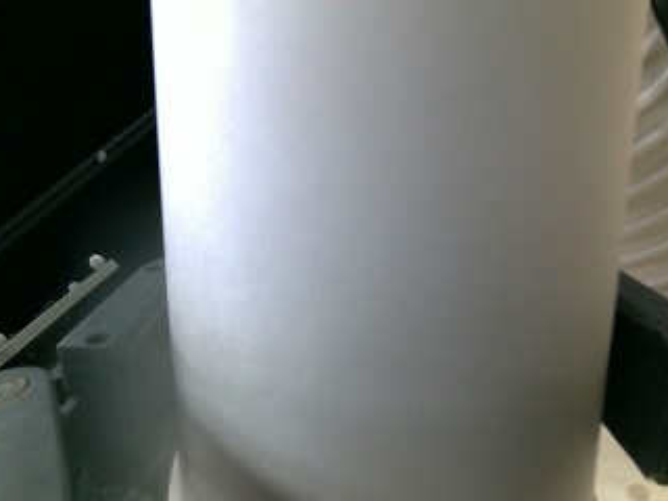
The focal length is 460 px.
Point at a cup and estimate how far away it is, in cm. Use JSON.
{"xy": [391, 251], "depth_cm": 5.2}
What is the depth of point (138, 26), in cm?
121.2
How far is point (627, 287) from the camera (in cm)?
8.0
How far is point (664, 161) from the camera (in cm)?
15.0
